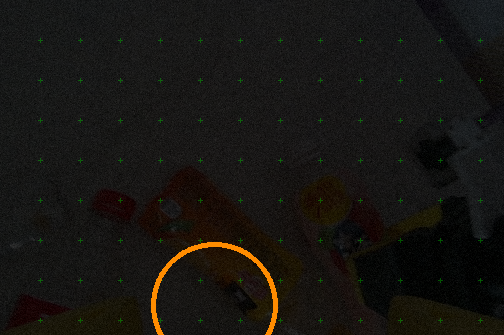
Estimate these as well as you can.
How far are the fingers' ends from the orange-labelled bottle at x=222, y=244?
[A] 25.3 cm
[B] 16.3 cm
B
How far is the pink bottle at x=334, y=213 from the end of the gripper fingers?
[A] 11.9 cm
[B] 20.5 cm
B
